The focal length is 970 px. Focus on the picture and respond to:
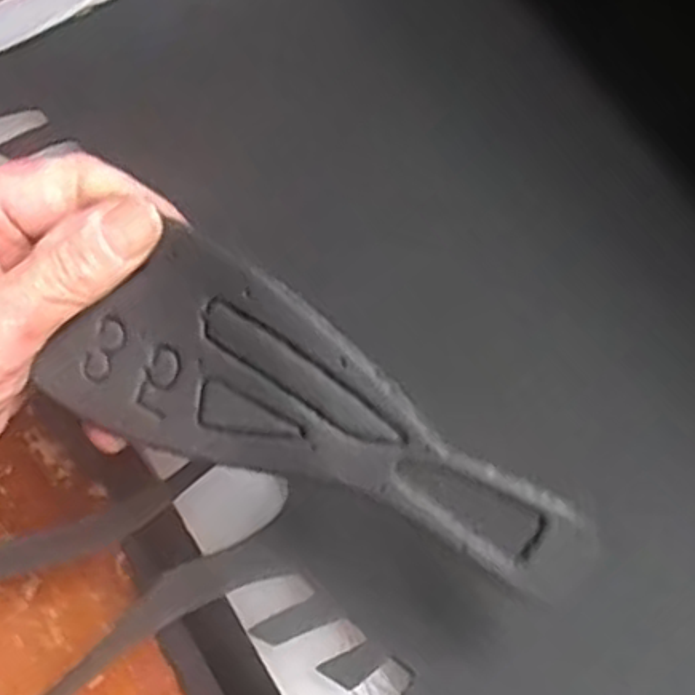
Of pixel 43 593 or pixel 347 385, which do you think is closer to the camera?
pixel 347 385

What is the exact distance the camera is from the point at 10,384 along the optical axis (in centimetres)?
27.3

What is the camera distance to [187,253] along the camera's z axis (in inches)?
10.97

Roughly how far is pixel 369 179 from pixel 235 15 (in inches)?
3.66

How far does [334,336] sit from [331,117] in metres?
0.214

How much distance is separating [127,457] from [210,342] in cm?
15.0

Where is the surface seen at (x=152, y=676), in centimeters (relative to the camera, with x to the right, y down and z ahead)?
(-7.6, 12.8, 37.3)

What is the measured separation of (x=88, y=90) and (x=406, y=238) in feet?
0.502

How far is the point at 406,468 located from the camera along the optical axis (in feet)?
0.867

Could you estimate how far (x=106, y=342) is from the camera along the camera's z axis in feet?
0.930

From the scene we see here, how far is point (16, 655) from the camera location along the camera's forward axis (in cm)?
38.1

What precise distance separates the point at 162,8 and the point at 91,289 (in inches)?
8.06

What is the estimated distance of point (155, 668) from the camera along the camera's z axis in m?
0.374

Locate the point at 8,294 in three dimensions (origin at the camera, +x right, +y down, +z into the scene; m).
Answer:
(-0.092, -0.014, 0.265)

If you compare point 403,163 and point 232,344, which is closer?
point 232,344

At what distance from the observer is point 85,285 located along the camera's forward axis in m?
0.272

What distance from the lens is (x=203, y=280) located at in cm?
27.7

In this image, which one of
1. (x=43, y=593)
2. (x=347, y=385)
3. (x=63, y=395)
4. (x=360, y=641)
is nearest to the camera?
(x=347, y=385)

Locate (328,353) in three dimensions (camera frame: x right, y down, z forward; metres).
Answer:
(-0.005, 0.002, 0.261)

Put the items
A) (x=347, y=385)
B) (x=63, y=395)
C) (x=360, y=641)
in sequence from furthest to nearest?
(x=360, y=641), (x=63, y=395), (x=347, y=385)

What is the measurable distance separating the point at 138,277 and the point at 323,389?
0.064 meters

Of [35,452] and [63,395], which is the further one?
[35,452]

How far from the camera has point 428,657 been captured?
0.313 metres
